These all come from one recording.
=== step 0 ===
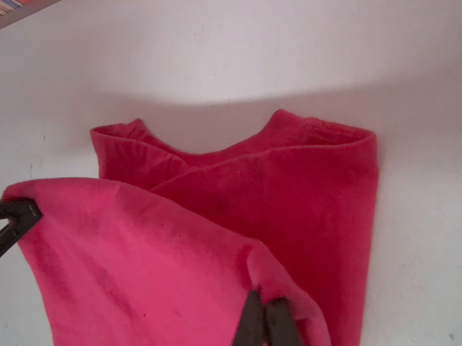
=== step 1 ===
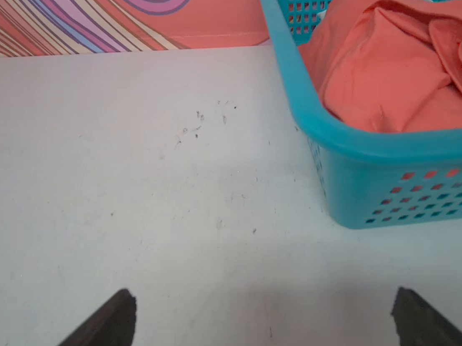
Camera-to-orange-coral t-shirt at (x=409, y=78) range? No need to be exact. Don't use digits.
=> seventeen centimetres
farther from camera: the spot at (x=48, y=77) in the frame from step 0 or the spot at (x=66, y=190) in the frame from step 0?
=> the spot at (x=48, y=77) in the frame from step 0
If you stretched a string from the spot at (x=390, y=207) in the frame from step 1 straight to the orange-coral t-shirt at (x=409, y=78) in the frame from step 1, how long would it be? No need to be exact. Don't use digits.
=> eight centimetres
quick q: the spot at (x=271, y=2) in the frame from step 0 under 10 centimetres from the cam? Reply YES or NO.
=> NO
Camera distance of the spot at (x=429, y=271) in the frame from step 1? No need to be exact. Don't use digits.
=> sixteen centimetres
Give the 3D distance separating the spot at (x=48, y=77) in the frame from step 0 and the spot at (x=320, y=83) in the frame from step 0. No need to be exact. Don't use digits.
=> thirty-five centimetres
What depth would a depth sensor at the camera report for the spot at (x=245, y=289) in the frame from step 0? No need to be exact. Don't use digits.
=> twelve centimetres
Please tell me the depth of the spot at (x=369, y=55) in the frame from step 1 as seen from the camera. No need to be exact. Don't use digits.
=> eighteen centimetres
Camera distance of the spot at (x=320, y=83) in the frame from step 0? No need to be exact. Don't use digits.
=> seventeen centimetres
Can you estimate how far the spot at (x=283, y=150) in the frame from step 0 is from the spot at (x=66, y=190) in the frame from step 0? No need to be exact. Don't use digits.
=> sixteen centimetres
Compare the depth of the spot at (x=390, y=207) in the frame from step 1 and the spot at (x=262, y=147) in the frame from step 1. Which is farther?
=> the spot at (x=262, y=147) in the frame from step 1
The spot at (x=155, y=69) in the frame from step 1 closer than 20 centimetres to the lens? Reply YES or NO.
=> NO
